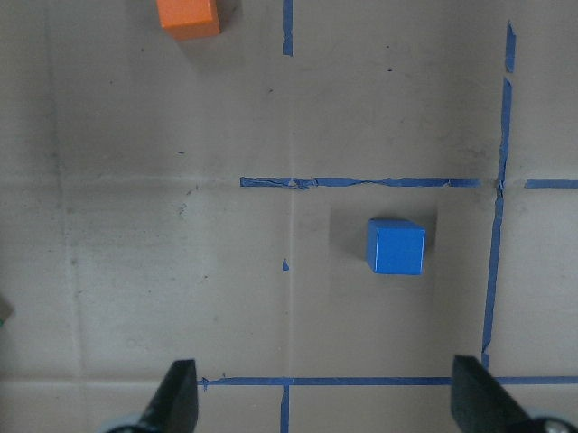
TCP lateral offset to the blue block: 93 millimeters right
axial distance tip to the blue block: 263 millimeters
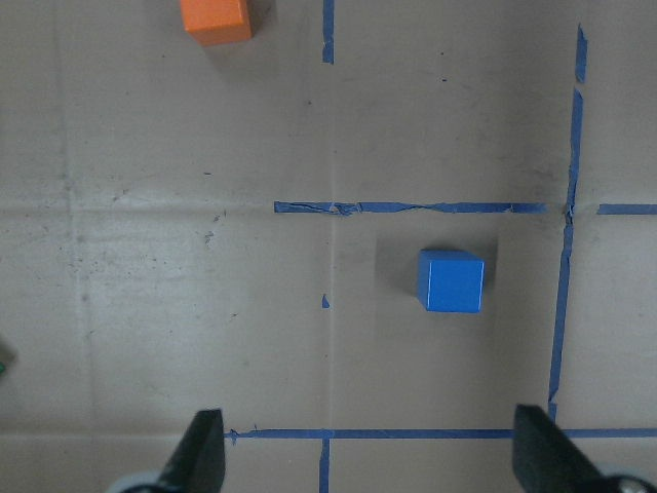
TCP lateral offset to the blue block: 93 millimeters right
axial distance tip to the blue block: 264 millimeters
